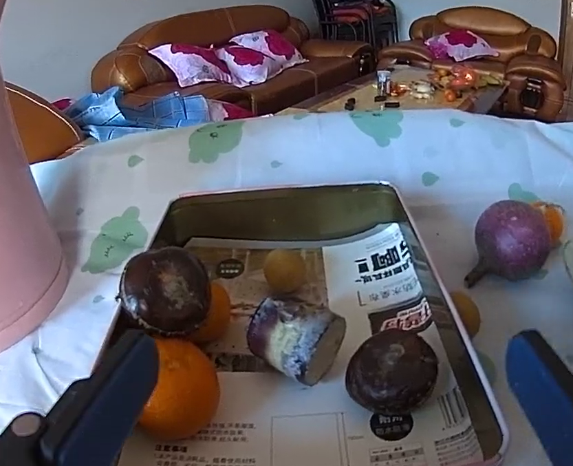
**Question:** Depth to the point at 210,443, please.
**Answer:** 0.17 m, roughly.

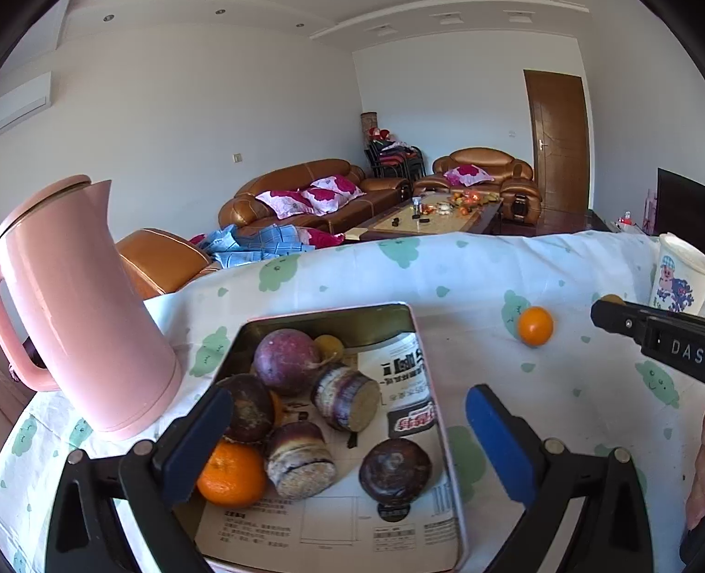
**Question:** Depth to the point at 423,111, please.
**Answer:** 3.57 m, roughly.

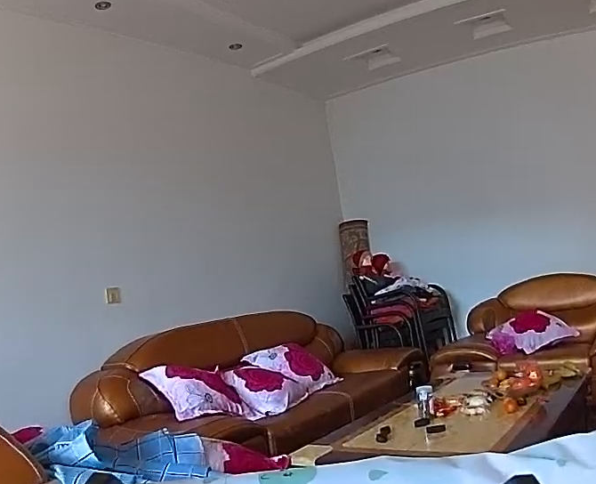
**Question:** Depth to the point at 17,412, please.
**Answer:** 2.31 m, roughly.

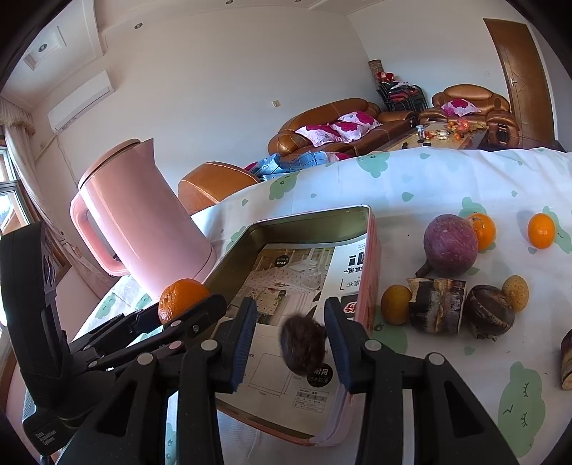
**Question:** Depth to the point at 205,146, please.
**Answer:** 2.13 m, roughly.

